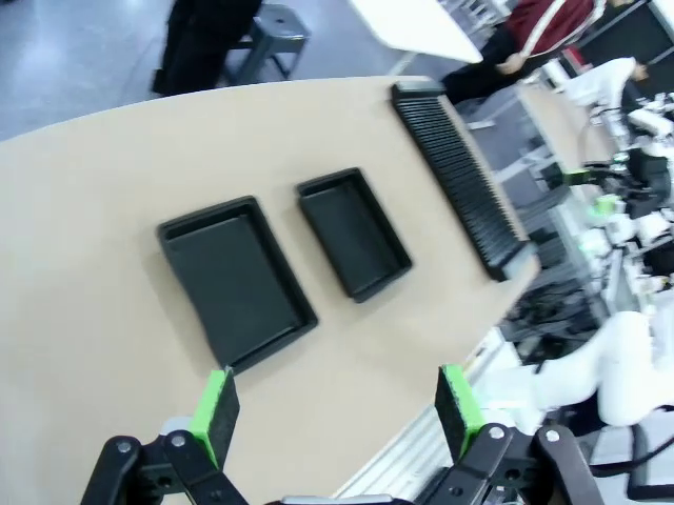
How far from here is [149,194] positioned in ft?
1.414

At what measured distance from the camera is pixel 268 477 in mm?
390

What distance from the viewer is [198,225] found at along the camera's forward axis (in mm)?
441

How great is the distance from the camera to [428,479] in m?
0.670

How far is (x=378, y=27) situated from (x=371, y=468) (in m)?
1.055

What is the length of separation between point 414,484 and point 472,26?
4.543 m

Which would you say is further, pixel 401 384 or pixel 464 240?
pixel 464 240

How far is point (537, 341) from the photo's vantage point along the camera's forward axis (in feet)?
7.308

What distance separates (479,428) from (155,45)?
2046mm

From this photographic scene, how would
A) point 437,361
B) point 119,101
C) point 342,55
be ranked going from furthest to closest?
point 342,55 > point 119,101 > point 437,361

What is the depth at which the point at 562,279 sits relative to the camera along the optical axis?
5.588ft

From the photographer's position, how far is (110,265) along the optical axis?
1.237ft

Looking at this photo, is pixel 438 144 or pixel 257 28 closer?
pixel 438 144

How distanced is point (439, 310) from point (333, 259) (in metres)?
0.233

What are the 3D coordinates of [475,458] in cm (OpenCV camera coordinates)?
(3.6, 5.3, 8.5)

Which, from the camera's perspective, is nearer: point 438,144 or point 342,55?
point 438,144

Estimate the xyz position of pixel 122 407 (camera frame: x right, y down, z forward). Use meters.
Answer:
(-0.226, 0.159, 0.333)

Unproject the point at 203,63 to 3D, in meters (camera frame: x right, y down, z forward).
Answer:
(-0.486, -0.700, 1.194)

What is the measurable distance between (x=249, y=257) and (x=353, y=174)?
0.229m

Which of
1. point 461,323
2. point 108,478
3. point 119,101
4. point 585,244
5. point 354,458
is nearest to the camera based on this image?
point 108,478

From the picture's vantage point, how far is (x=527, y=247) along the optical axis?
2.665ft

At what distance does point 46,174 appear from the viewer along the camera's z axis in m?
0.359

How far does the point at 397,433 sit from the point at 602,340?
0.504 meters
